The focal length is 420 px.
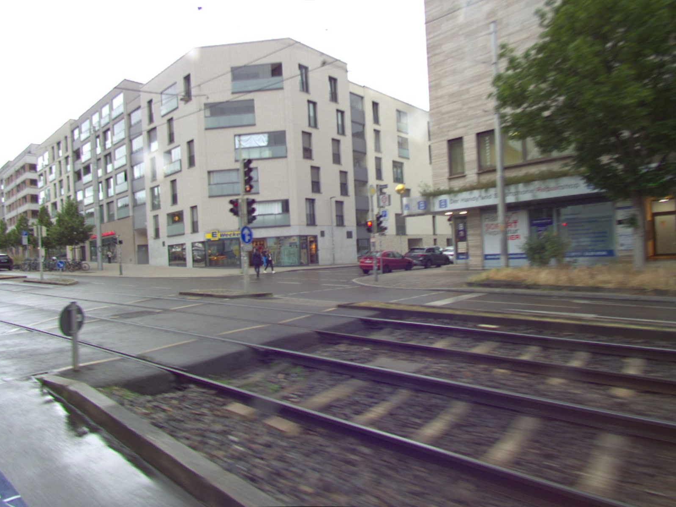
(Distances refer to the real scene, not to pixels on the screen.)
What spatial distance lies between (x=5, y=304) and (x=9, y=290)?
5755 mm

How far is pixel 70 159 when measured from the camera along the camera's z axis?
2312 inches

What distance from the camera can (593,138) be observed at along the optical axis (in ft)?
42.4

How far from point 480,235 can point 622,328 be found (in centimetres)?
1453

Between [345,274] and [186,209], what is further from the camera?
[186,209]

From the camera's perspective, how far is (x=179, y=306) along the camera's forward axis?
31.6ft

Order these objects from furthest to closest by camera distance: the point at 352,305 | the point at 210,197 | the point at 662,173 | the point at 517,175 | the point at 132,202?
the point at 132,202
the point at 210,197
the point at 517,175
the point at 662,173
the point at 352,305

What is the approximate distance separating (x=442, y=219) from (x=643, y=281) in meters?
43.1

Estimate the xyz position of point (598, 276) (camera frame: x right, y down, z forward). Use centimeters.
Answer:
(774, 66, 1307)

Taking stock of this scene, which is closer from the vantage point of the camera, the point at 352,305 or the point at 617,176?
the point at 352,305

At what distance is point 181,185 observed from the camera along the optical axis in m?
38.1

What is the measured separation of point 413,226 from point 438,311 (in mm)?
41434

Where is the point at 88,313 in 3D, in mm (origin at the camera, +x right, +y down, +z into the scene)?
(-5617, 1316, 9180)

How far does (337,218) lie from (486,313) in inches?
1253

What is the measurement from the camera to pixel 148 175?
42.4m

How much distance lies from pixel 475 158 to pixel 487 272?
7.50 meters

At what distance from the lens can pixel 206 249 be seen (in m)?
54.5

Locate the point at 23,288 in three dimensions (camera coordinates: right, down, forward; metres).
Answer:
(-12.82, 1.40, 16.41)

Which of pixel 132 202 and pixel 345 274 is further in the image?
pixel 132 202

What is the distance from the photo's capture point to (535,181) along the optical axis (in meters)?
18.4

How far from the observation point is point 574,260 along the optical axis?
13936 millimetres

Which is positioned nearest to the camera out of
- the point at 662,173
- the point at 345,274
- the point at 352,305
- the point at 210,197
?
the point at 352,305

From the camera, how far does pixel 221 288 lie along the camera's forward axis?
43.2ft
